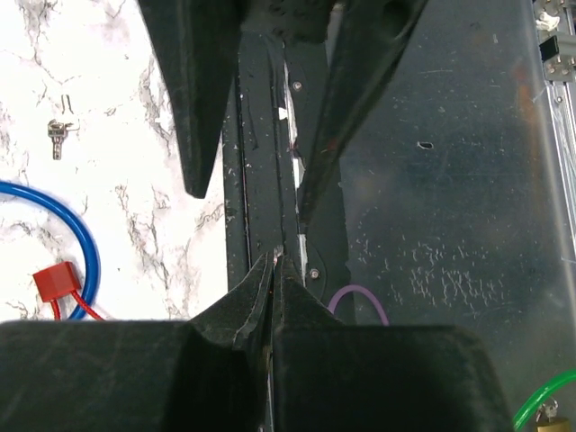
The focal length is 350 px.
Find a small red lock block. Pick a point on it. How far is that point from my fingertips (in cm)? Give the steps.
Where the fingertips would meet: pixel (275, 264), depth ~ 14.9 cm
Small red lock block: pixel (57, 281), depth ~ 34.2 cm
Ahead = object depth - fingertip depth = 34.2 - 14.9 = 19.3 cm
Right of the fingertips ~ -22.3 cm
Down from the fingertips ~ 4.1 cm
Straight-line distance = sqrt(ahead**2 + right**2 + down**2) = sqrt(19.3**2 + (-22.3)**2 + 4.1**2) = 29.8 cm
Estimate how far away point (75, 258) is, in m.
0.366
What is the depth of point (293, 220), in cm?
43.3
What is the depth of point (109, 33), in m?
0.407
